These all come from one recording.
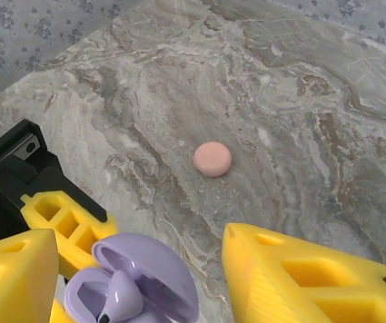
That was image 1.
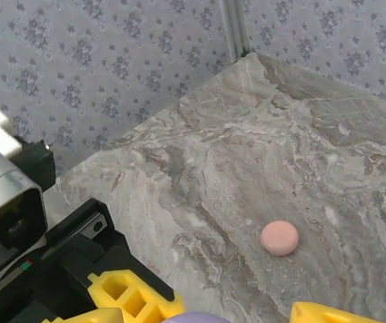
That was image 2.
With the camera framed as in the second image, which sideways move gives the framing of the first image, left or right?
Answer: right
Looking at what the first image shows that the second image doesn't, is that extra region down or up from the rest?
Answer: down
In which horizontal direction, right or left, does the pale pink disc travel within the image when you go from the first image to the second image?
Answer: right
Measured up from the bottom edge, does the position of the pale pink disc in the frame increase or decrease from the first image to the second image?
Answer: decrease
